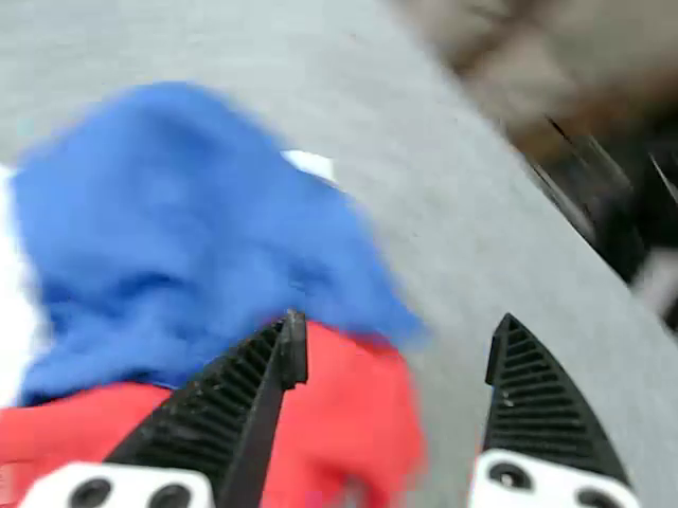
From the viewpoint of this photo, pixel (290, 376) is 117 mm away.
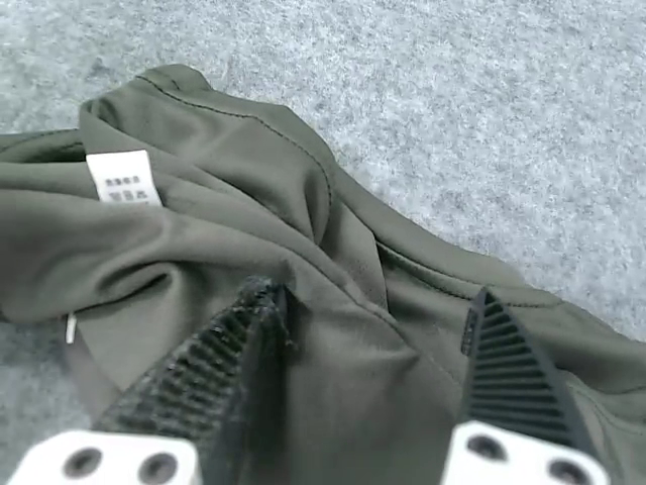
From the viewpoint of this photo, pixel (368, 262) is 153 mm away.
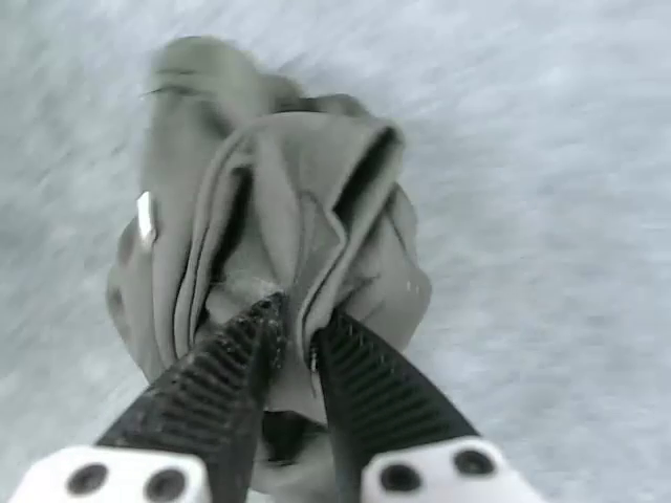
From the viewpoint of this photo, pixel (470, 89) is 246 mm away.
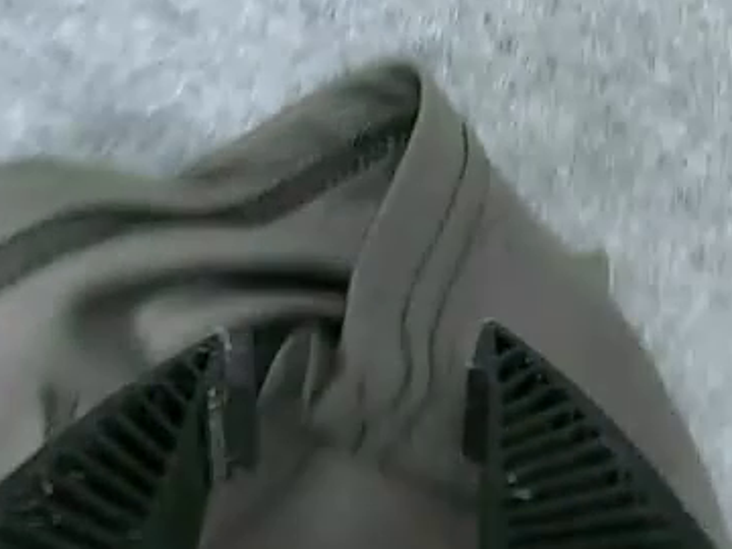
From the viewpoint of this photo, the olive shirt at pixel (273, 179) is 147 mm away.
